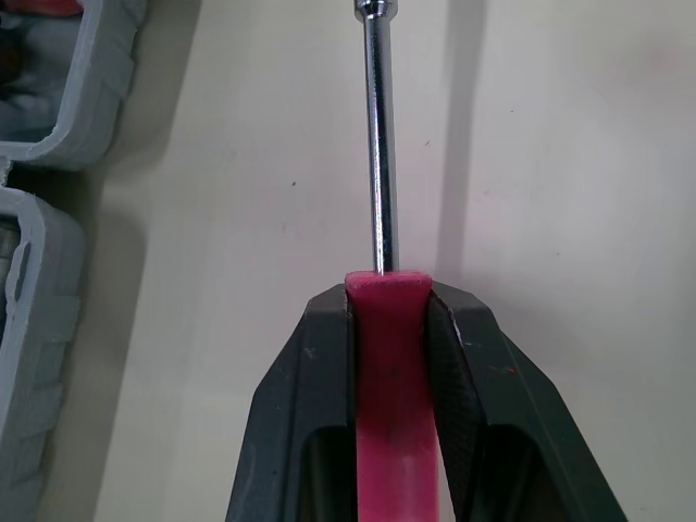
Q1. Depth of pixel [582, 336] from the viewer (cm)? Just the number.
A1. 10.3

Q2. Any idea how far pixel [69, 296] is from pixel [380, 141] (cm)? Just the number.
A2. 9.9

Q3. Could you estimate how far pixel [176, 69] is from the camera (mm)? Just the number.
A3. 131

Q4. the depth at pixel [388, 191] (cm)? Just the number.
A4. 9.8

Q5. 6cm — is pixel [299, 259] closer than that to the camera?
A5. Nope

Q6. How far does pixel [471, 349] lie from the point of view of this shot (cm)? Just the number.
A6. 6.8

